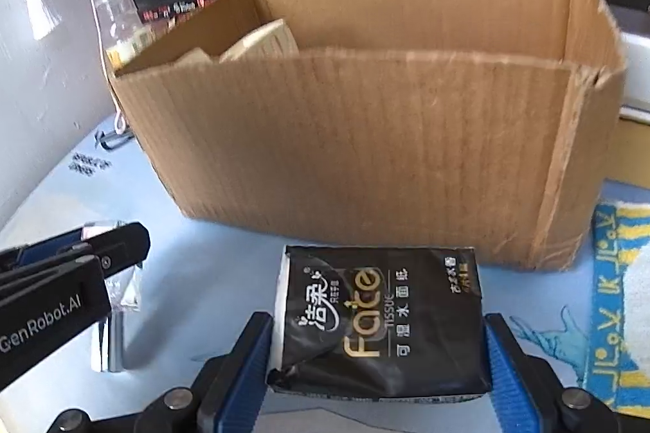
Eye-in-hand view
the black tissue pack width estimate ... 58 millimetres.
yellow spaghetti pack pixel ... Not in view.
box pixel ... (x=366, y=139)
